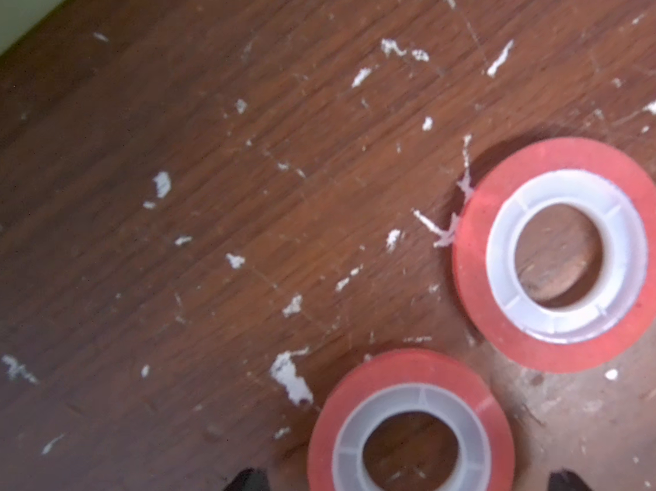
need distance pixel (479, 6) to the orange-red roll at (410, 396)
Give it in millimetres. No need to be exact. Reply in plain English. Pixel (479, 6) and the orange-red roll at (410, 396) sit about 94 millimetres from each other.
distance from pixel (576, 4) to pixel (79, 38) in millimetres? No need to be exact. Reply in plain English. The segment joining pixel (576, 4) and pixel (79, 38) has a length of 122 millimetres.
the camera and the orange-red roll at (410, 396) less than 60 millimetres apart? No
How far away from the viewer does pixel (79, 38) sit in millimetres? No need to be exact. Reply in plain English. The range from the camera to pixel (79, 38) is 109 millimetres.
